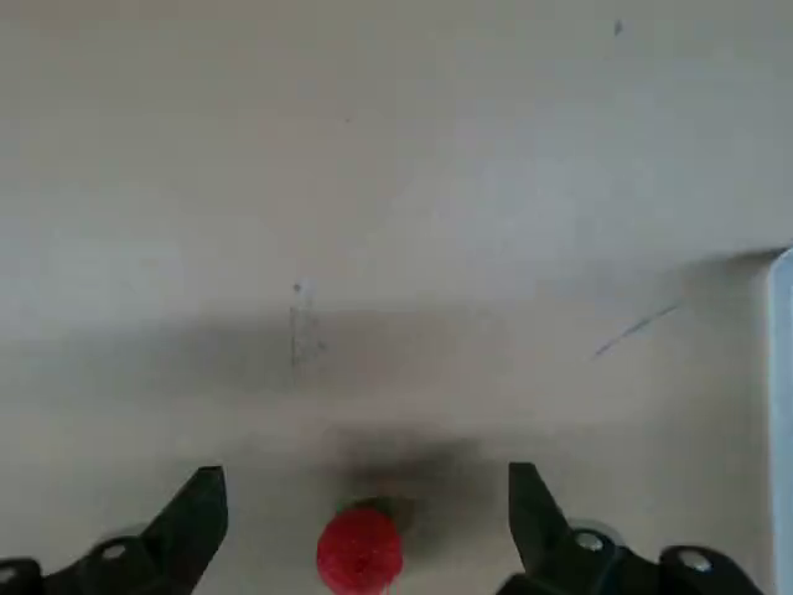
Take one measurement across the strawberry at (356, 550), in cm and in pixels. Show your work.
Actual size ≈ 3.1 cm
Endpoints: (316, 550), (402, 550)
Size in pixels = 402 − 316 = 86 px
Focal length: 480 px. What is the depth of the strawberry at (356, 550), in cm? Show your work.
Distance from the camera = focal length × actual size / size in pixels = 480 × 3.1 / 86 = 17.3 cm
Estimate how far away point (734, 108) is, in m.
0.174
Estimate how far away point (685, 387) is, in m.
0.179
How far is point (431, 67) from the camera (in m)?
0.179
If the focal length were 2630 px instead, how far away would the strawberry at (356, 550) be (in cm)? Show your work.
Distance from the camera = focal length × actual size / size in pixels = 2630 × 3.1 / 86 = 94.8 cm
